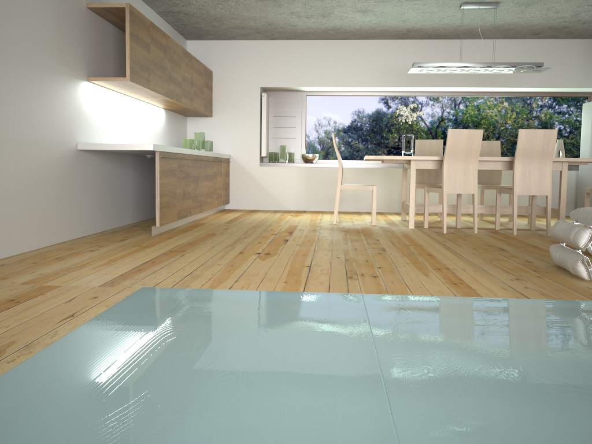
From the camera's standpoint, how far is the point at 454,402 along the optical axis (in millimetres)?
1356

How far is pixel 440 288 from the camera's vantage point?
8.73 feet

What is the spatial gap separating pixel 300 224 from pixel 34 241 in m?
2.77

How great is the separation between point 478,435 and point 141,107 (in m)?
5.28

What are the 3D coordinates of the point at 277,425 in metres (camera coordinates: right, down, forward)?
(-0.04, 0.52, 1.22)

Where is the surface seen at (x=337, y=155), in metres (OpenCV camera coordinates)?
(0.47, -0.57, 5.69)

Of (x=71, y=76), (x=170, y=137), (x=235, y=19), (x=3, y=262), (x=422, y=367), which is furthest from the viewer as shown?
(x=170, y=137)

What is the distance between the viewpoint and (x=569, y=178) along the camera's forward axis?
23.7 feet

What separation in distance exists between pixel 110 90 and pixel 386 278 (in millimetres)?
3422

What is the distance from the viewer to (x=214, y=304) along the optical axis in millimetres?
2282

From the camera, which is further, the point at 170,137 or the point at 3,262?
the point at 170,137

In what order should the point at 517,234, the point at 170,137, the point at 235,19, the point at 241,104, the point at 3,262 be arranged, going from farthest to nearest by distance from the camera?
the point at 241,104 → the point at 170,137 → the point at 235,19 → the point at 517,234 → the point at 3,262

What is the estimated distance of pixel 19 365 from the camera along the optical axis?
156 cm

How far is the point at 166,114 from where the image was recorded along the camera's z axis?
658cm

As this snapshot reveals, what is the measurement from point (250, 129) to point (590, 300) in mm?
5660

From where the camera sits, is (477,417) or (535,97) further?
(535,97)

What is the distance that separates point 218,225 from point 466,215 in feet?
11.6

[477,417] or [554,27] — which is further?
[554,27]

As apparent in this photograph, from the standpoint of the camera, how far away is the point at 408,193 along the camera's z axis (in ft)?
24.2

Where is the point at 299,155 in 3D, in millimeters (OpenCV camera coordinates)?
(57, -775, 7816)

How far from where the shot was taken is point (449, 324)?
2.04 m

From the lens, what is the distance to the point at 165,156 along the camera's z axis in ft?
15.2

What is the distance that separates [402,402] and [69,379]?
934 millimetres
